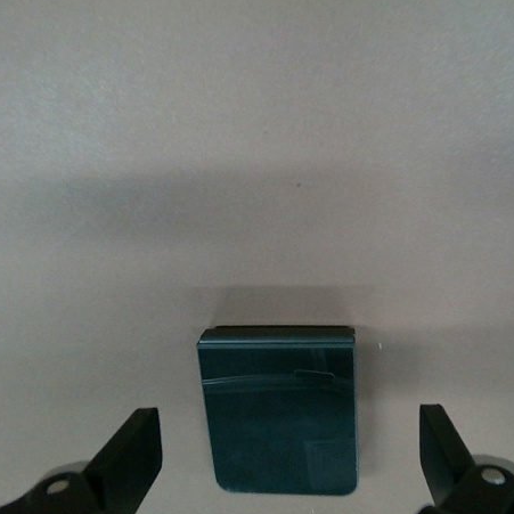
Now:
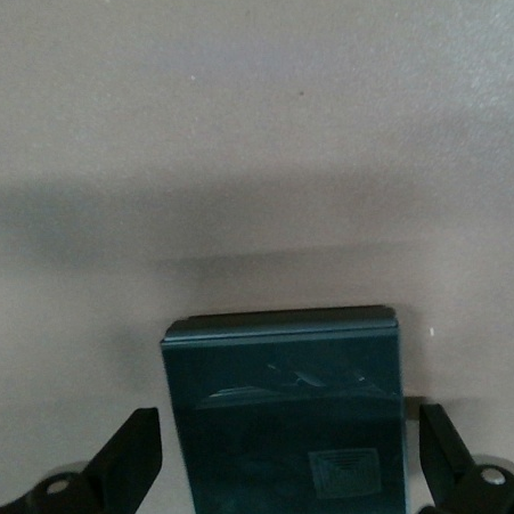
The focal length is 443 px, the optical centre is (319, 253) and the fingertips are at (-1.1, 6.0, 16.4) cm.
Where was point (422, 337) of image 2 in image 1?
[373, 350]
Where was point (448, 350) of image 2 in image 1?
[391, 360]
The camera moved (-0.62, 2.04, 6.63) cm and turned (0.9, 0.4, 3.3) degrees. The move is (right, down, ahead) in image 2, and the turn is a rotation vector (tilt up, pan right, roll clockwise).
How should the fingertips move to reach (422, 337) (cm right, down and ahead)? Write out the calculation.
Match in image 1: (373, 350)
Lens distortion: small
Corrected for the turn = (373, 350) rotated by (-0.9, -0.4, -3.3) degrees = (376, 354)
Parallax in x = 376 - 422 = -46 px
Pixels from centre = 376 - 319 = 57 px
Depth = (focal length * move right - pixels from centre * move ahead) / parallax = (443 * (-0.62) - 57 * 6.63) / (-46) = (-274.66 - 377.91) / (-46) = -652.57 / (-46) = 14.2 cm
Right of the camera = (x - centre x) * depth / focal length = (422 - 319) * 14.2 / 443 = 3.3 cm
Down from the camera = (y - centre y) * depth / focal length = (337 - 253) * 14.2 / 443 = 2.7 cm
From the fingertips = (right, down, depth) - fingertips = (3.3, 2.7, 14.2) - (-1.1, 6.0, 16.4) = (4.4, -3.3, -2.2) cm
Between the fingers? no
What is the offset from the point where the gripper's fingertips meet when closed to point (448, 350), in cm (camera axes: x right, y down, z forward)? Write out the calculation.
Match in image 1: (391, 360)
Lens distortion: small
Corrected for the turn = (391, 360) rotated by (-0.9, -0.4, -3.3) degrees = (394, 363)
Parallax in x = 394 - 448 = -54 px
Pixels from centre = 394 - 319 = 75 px
Depth = (focal length * move right - pixels from centre * move ahead) / parallax = (443 * (-0.62) - 75 * 6.63) / (-54) = (-274.66 - 497.25) / (-54) = -771.91 / (-54) = 14.3 cm
Right of the camera = (x - centre x) * depth / focal length = (448 - 319) * 14.3 / 443 = 4.2 cm
Down from the camera = (y - centre y) * depth / focal length = (350 - 253) * 14.3 / 443 = 3.1 cm
From the fingertips = (right, down, depth) - fingertips = (4.2, 3.1, 14.3) - (-1.1, 6.0, 16.4) = (5.3, -2.9, -2.1) cm
Between the fingers? no
